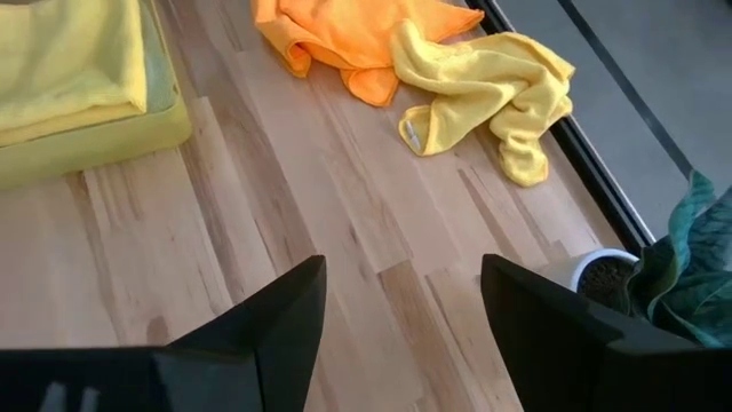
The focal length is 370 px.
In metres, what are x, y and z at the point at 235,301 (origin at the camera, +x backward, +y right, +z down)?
(-0.337, -0.126, 0.087)

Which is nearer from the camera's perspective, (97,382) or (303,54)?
(97,382)

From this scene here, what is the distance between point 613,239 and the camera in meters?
0.421

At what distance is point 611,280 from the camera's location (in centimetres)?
32.6

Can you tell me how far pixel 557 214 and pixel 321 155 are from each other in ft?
0.901

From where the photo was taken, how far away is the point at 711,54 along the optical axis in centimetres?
192.8

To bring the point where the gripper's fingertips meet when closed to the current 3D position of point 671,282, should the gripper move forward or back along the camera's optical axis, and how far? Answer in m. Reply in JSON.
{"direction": "forward", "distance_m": 0.111}

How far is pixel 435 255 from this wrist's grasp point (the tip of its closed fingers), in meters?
0.280

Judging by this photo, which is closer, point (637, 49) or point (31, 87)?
point (31, 87)

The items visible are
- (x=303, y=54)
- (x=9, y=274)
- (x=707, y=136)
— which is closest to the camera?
(x=9, y=274)

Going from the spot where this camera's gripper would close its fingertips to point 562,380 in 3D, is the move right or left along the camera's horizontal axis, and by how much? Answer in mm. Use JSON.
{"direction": "right", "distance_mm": 25}

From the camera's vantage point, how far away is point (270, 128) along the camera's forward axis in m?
0.401

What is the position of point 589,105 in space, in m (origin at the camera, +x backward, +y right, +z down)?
(-1.671, 0.986, -0.457)

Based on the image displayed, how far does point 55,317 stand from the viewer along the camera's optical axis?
0.310 m

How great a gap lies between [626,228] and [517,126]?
16.8 centimetres

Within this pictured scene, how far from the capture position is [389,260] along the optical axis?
0.373m

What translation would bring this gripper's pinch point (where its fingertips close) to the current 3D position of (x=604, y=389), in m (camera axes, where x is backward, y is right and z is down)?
(0.051, 0.026, 0.011)

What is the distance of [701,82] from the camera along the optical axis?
6.062ft

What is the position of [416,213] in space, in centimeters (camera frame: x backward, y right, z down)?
(-39.5, 4.7, 0.8)

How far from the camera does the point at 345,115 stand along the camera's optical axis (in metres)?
0.422

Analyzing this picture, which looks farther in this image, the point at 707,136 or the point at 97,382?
the point at 707,136

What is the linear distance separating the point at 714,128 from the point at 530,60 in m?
1.962

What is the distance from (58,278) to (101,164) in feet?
0.365

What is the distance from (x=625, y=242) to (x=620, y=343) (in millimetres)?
434

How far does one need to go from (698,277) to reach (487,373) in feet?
0.612

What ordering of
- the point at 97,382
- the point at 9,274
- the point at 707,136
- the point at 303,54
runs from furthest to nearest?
1. the point at 707,136
2. the point at 303,54
3. the point at 9,274
4. the point at 97,382

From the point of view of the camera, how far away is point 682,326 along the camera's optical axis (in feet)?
0.794
